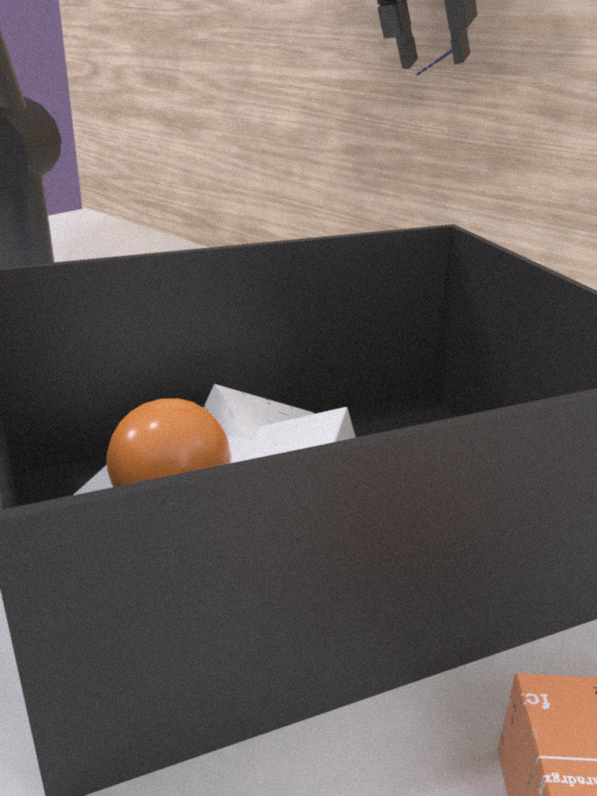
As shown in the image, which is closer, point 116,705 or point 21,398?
point 116,705

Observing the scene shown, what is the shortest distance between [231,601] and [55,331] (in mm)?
297

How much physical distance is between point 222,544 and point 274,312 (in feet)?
1.068

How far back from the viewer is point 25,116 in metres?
0.803

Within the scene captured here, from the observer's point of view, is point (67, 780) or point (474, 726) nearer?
point (67, 780)

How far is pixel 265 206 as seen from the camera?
40.76 inches

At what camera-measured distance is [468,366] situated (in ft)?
2.168

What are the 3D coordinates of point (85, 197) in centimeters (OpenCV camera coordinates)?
(-37.9, -35.5, 132.0)

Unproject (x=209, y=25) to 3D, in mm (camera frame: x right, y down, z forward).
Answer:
(-118, -496, 990)

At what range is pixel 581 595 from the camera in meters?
0.453

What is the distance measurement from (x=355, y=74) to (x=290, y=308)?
0.395m

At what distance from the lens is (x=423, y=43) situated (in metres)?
0.798

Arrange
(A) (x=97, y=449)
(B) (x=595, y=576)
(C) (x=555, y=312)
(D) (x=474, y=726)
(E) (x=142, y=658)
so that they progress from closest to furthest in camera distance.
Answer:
1. (E) (x=142, y=658)
2. (D) (x=474, y=726)
3. (B) (x=595, y=576)
4. (C) (x=555, y=312)
5. (A) (x=97, y=449)

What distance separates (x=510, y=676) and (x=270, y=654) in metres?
0.155

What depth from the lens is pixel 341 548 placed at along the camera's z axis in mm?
353

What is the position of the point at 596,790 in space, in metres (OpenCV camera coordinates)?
(0.123, 0.162, 0.307)

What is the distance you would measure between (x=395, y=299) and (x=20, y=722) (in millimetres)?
439

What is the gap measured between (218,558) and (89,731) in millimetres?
105

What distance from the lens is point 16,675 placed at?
16.64 inches

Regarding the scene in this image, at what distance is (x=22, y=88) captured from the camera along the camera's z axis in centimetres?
312.8

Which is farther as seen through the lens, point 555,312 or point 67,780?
point 555,312

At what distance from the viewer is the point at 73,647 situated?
0.316m

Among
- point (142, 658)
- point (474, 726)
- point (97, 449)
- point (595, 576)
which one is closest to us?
point (142, 658)
